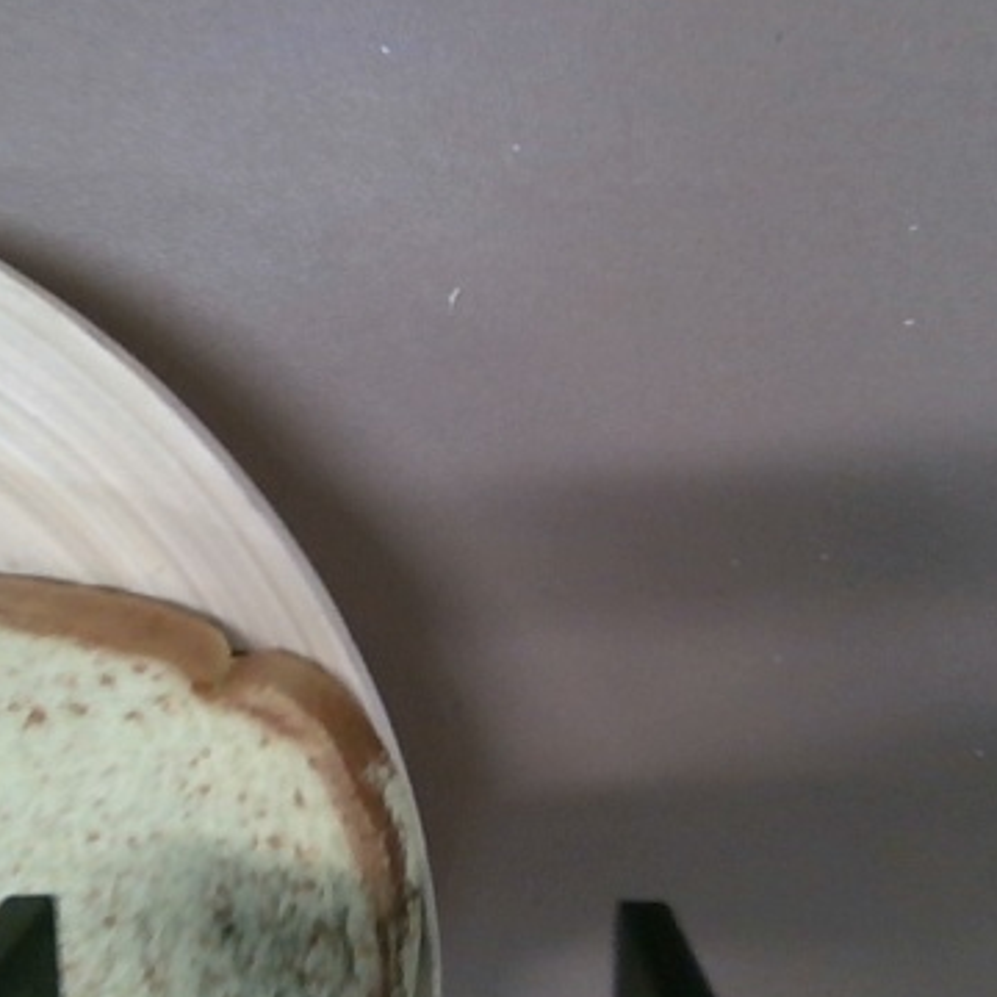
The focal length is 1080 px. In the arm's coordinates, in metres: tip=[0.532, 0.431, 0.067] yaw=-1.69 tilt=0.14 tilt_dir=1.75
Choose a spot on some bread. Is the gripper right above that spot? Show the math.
Bread: pixel (54, 846)
Where the gripper would land: (368, 873)
Gap right in the image ≈ -0.060 m
Gap up in the image ≈ -0.001 m
Image right, in the arm's axes = (cos(yaw), sin(yaw)) = (cos(-1.69), sin(-1.69)) = (-0.119, -0.993)
Image up, in the arm's axes = (-sin(yaw), cos(yaw)) = (0.993, -0.119)
Move = gap right × image right + gap up × image up = -0.060 × (-0.119, -0.993) + (-0.001) × (0.993, -0.119) = (0.006, 0.060) m
New position = tip + move = (0.532, 0.431) + (0.006, 0.060) = (0.538, 0.491) m
Distance to move = √(0.006² + 0.060²) = 0.060 m
Lined up (within 0.02 m)? 0.060 ≥ 0.02, so no
